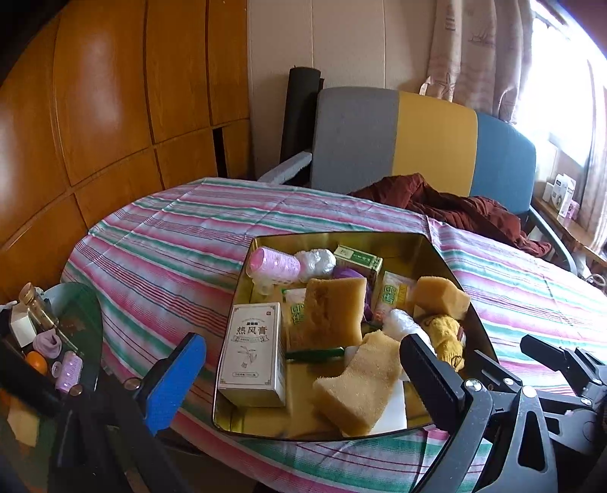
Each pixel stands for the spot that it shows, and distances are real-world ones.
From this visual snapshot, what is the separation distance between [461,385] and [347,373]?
0.10 meters

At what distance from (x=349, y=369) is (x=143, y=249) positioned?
47.5 centimetres

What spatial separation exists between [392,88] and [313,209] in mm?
997

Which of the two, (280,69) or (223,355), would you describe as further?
(280,69)

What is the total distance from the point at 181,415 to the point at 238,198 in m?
0.53

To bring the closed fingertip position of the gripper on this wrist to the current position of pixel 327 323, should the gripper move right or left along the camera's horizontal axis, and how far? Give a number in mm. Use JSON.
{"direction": "right", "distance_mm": 24}

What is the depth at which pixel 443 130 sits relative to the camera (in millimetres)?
744

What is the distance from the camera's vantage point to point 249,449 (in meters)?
0.17

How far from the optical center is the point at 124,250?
42.1 centimetres

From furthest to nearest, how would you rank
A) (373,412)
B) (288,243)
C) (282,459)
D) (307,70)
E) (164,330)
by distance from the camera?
1. (307,70)
2. (288,243)
3. (164,330)
4. (282,459)
5. (373,412)

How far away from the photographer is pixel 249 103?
1.18 meters

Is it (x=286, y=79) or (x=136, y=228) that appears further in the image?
(x=286, y=79)

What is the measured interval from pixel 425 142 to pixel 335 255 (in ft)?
2.77

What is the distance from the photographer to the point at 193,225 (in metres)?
0.49

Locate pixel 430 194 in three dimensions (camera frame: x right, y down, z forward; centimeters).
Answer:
(38.6, -21.5, 60.4)

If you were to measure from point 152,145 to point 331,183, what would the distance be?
2.690 ft

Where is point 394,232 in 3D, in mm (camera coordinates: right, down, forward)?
(146, -52, 347)

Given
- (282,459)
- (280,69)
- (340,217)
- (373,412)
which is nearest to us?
(373,412)

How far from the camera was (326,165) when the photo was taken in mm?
1020

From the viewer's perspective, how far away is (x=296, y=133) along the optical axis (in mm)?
1048

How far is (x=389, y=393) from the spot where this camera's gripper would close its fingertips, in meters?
0.09

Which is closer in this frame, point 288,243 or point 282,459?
point 282,459

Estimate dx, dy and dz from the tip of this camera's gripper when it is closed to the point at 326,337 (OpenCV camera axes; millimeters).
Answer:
(24, 33, 81)

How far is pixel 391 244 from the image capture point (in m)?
0.36

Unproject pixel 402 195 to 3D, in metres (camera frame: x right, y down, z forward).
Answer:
(0.286, -0.198, 0.599)

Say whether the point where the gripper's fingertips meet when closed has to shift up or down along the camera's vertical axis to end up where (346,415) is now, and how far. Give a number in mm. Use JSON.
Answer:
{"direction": "down", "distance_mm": 70}

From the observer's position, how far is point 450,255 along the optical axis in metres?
0.39
